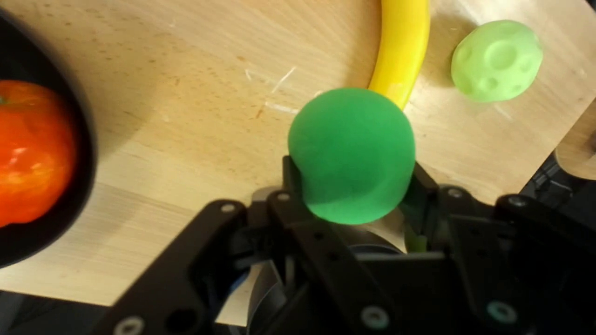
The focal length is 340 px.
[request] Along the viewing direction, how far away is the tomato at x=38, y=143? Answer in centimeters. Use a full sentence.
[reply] Along the camera's viewing axis, the tomato at x=38, y=143 is 19.2 centimeters out.
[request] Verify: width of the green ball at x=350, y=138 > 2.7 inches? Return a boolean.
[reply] false
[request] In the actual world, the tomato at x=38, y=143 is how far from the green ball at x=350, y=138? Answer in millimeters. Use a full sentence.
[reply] Between the tomato at x=38, y=143 and the green ball at x=350, y=138, the distance is 175 millimeters.
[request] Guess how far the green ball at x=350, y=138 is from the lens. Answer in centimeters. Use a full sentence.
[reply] Measured from the camera, the green ball at x=350, y=138 is 14.1 centimeters away.
